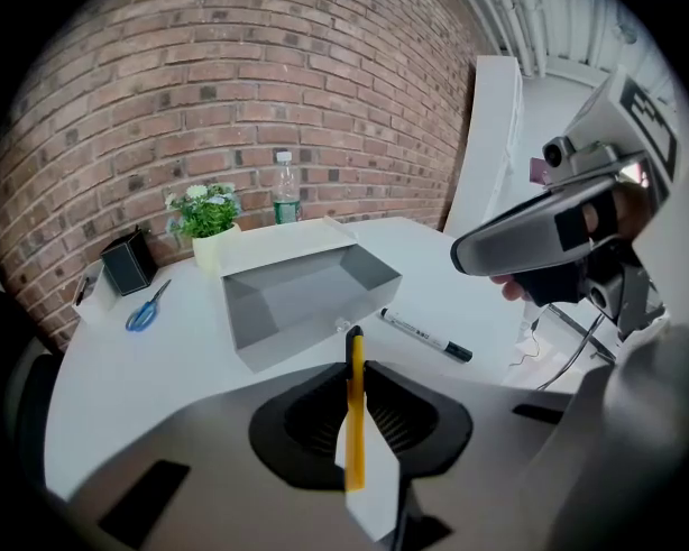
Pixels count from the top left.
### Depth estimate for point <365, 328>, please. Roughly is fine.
242 mm

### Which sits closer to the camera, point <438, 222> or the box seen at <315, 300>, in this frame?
The box seen at <315, 300>

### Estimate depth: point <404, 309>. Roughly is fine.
278 mm

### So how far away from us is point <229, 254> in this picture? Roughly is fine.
247 mm

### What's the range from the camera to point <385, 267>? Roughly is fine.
278 mm

